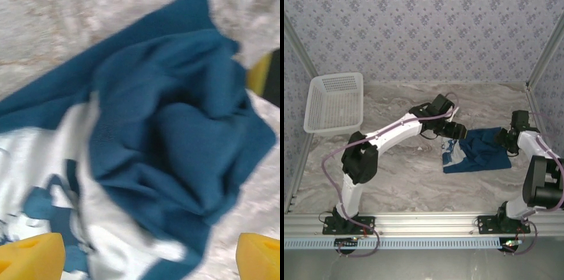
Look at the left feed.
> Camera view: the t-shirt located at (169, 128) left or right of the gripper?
right
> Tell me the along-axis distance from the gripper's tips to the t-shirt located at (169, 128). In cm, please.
~12 centimetres
